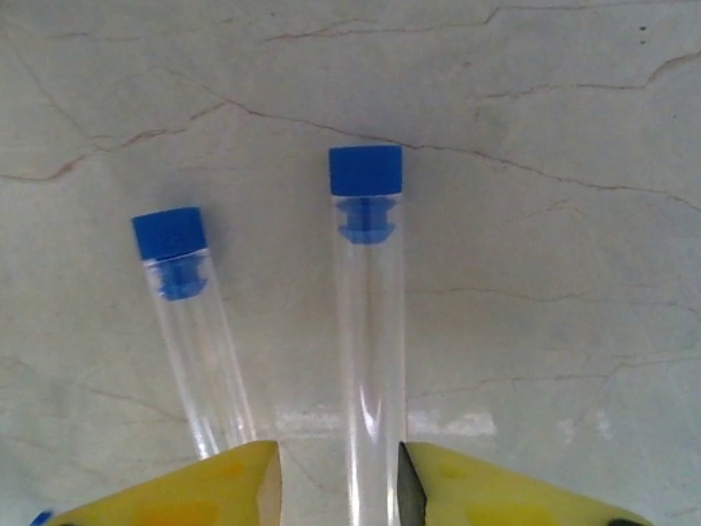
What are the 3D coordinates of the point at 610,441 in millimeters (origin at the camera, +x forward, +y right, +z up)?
(126, 61, -42)

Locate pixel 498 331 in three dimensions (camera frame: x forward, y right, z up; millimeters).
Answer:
(124, 34, -16)

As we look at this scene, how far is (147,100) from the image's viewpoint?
12.4 centimetres

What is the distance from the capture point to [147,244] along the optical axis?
0.390ft

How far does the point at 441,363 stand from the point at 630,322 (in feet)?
0.14

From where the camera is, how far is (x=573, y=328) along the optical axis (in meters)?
0.12

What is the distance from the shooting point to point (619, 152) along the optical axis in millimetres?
113

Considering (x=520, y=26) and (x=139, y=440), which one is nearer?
(x=520, y=26)

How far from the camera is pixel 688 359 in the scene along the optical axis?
0.12 meters

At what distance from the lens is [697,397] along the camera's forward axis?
12.1 centimetres

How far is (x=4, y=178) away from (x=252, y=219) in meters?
0.07

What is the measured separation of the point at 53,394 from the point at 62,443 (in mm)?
15

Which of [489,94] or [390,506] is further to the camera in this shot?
[390,506]

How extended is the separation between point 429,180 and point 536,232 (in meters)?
0.03

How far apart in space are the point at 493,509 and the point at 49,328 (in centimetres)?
12.3

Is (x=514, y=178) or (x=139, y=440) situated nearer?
(x=514, y=178)

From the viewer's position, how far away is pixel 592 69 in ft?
0.36

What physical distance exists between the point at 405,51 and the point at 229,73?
4.0 centimetres

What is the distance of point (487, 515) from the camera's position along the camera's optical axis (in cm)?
7.0

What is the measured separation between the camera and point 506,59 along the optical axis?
0.11m

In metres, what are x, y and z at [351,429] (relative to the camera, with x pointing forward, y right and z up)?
(0.133, 0.000, -0.042)
